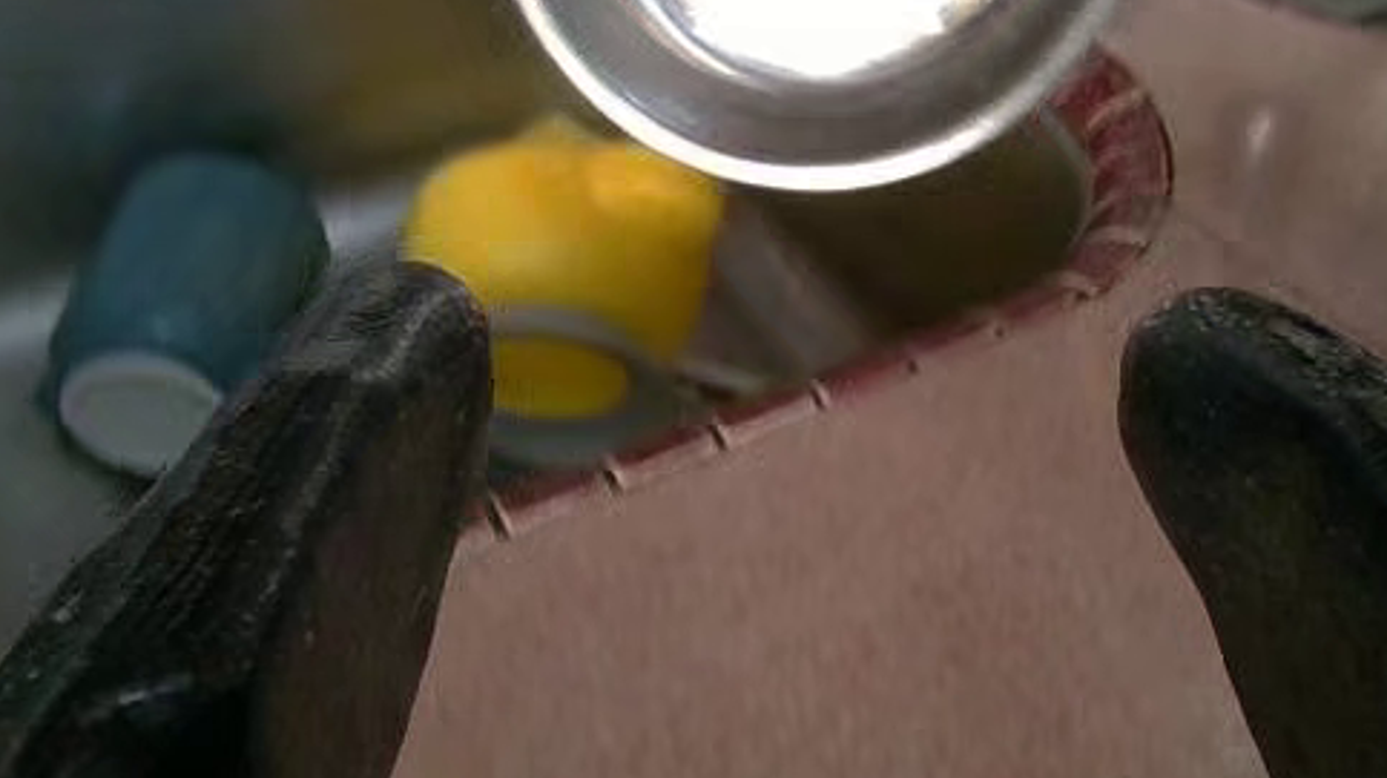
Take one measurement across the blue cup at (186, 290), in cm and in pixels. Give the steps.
Actual size ≈ 11.2 cm
Edge pixels: (82, 447), (266, 170)
Size in pixels = sqrt((266 - 82)^2 + (447 - 170)^2) = 333 px
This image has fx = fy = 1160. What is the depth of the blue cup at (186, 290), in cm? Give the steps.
Distance from the camera = focal length * actual size / size in pixels = 1160 * 11.2 / 333 = 39.0 cm
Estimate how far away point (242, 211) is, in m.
0.410
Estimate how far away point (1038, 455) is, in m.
0.189
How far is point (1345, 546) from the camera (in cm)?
7.1
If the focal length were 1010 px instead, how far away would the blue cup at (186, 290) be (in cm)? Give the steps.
Distance from the camera = focal length * actual size / size in pixels = 1010 * 11.2 / 333 = 34.0 cm
